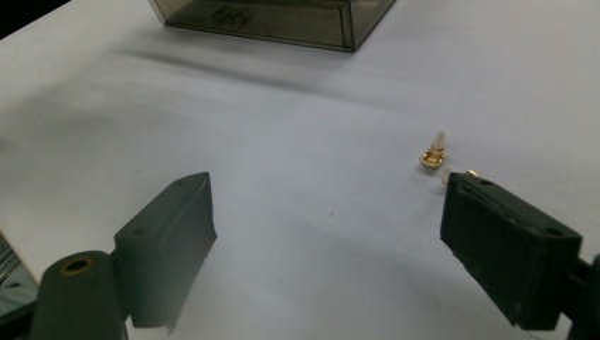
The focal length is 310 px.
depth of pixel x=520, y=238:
66 mm
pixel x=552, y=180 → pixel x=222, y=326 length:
158 mm
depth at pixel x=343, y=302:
126 mm
